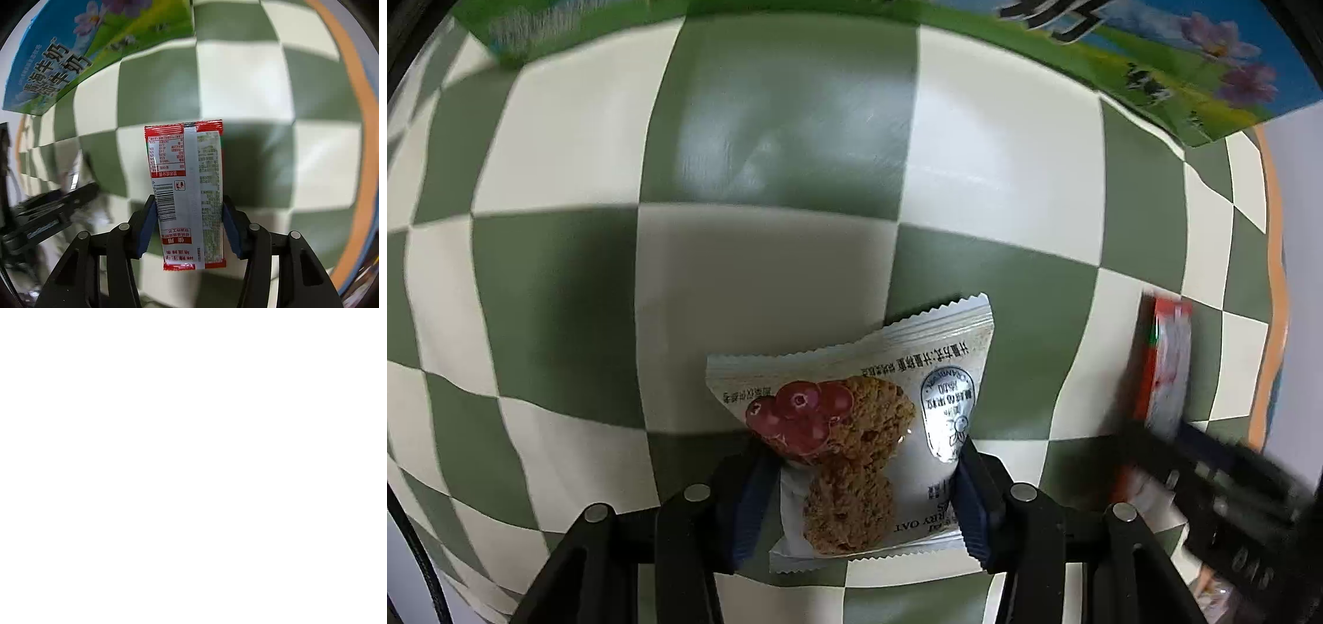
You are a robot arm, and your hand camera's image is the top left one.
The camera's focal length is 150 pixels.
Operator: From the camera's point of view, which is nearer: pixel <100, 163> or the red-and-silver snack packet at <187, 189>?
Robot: red-and-silver snack packet at <187, 189>
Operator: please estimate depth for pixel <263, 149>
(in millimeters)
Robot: 102
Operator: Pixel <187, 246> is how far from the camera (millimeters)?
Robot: 102
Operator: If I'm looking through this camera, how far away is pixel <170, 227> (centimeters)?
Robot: 10.2
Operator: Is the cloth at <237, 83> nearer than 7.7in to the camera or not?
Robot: Yes
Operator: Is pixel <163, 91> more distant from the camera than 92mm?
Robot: Yes
